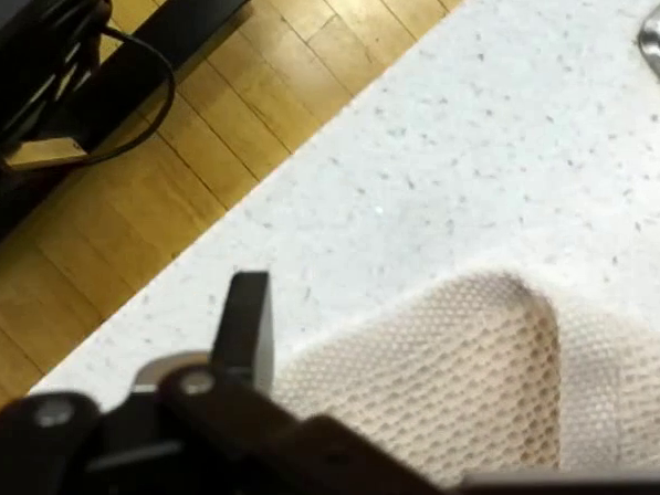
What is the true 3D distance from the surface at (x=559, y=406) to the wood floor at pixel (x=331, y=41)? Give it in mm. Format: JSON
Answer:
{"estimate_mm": 927}
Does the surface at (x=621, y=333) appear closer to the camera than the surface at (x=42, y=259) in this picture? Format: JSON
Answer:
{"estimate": true}
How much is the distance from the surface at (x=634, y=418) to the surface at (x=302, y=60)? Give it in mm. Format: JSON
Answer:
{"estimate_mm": 929}
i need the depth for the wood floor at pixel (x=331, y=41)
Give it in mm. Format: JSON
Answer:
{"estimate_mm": 1107}
